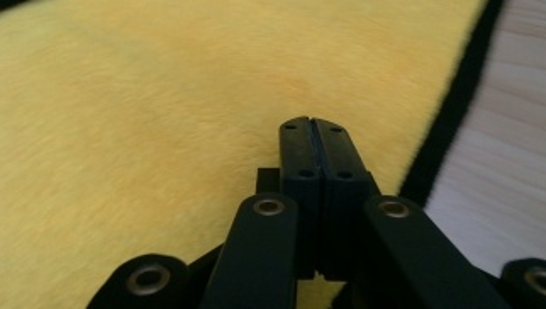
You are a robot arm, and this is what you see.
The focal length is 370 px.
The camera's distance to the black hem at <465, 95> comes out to 13.2 centimetres.
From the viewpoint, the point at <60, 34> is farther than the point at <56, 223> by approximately 2.6 centimetres.
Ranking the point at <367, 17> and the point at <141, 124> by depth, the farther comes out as the point at <367, 17>.
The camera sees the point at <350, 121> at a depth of 11.1 centimetres.
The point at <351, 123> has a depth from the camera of 11.0 centimetres.
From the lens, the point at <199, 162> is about 10.0 centimetres away.
